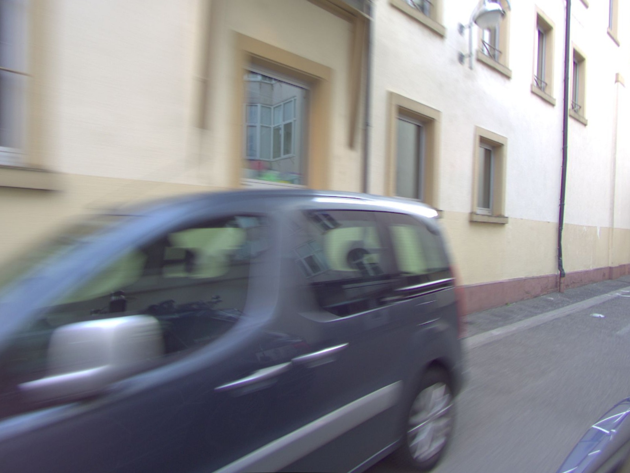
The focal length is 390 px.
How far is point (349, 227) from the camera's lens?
90.0 inches

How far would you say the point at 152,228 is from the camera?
143 centimetres

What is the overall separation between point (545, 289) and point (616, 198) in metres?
6.63

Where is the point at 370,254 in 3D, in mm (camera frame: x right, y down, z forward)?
(356, 111, 2605)

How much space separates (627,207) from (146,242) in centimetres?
1849

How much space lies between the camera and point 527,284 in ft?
30.3

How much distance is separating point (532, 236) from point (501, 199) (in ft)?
5.69

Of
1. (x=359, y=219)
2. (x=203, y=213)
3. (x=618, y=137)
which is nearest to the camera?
(x=203, y=213)

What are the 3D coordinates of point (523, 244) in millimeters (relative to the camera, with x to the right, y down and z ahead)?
(4643, 163, 9104)

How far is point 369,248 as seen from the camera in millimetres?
2603

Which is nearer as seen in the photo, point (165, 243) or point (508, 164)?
point (165, 243)

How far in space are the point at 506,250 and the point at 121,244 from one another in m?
8.68

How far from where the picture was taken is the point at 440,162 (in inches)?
265

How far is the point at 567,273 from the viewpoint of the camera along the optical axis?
10578 millimetres

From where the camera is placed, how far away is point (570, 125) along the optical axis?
1094cm

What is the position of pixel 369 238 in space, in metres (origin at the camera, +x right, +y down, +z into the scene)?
(0.30, 0.01, 2.25)

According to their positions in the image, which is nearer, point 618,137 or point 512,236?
point 512,236

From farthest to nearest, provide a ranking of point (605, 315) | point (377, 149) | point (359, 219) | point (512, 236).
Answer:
point (512, 236) → point (605, 315) → point (377, 149) → point (359, 219)

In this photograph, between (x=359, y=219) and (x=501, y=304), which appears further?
(x=501, y=304)

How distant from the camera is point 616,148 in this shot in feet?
45.9

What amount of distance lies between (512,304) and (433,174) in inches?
142

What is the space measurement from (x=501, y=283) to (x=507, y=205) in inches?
61.7

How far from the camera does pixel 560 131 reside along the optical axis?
10.5m
